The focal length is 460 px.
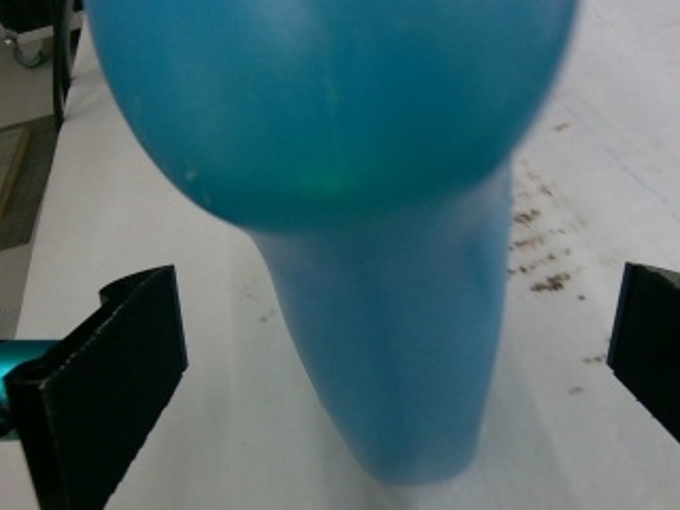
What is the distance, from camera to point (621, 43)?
10.39 inches

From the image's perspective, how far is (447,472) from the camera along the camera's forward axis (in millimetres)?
149

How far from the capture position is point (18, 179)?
144.9 centimetres

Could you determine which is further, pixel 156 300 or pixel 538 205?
pixel 538 205

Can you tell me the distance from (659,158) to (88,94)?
1.204ft

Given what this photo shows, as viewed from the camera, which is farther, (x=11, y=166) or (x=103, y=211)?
(x=11, y=166)

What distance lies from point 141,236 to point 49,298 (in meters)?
0.05

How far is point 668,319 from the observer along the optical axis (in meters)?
0.08

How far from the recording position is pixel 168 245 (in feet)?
0.78

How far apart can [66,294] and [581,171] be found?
25.8cm

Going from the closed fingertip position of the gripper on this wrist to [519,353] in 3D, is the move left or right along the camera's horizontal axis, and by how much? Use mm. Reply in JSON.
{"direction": "right", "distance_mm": 57}

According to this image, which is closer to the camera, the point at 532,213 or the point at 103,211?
the point at 532,213

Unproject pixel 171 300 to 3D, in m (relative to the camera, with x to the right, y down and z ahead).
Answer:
(-0.034, 0.009, 0.093)

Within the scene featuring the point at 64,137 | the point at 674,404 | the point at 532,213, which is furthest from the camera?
the point at 64,137

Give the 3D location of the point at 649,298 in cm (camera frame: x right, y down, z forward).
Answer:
(6.0, 0.8, 8.8)

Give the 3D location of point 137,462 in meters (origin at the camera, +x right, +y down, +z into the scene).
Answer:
(-0.077, 0.078, 0.175)

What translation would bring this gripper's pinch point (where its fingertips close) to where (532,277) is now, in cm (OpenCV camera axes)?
(6.9, 0.3, 7.6)

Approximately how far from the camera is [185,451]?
174 millimetres

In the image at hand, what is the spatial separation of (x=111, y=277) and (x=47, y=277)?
0.126 ft

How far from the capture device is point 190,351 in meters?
0.20

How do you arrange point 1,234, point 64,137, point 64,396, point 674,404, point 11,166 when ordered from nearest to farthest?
point 64,396
point 674,404
point 64,137
point 1,234
point 11,166

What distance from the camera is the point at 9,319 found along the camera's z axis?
0.38 m

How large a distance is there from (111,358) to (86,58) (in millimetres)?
391

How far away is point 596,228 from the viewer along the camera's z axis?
0.20 m

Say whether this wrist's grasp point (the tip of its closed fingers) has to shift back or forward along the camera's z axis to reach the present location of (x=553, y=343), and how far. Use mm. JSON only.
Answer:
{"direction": "forward", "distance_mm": 59}

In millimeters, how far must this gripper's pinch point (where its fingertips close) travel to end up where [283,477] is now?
93

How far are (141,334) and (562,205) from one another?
188 mm
